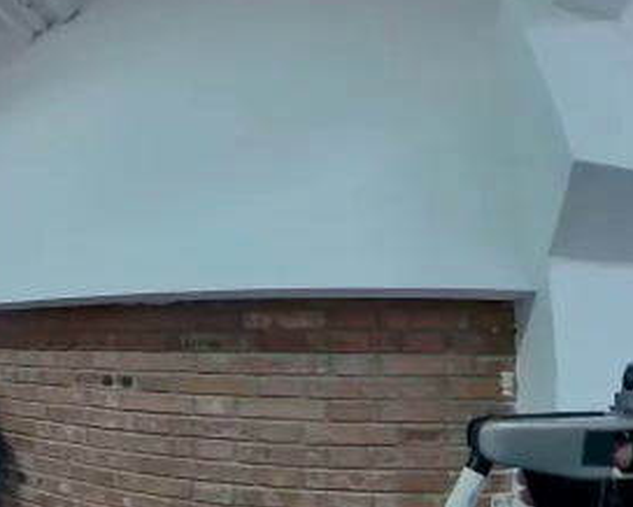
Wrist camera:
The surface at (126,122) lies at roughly 104.0 cm from the camera.
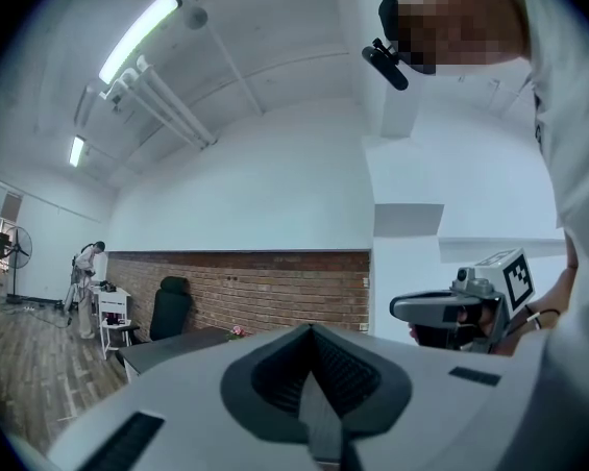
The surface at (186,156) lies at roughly 194.3 cm from the camera.
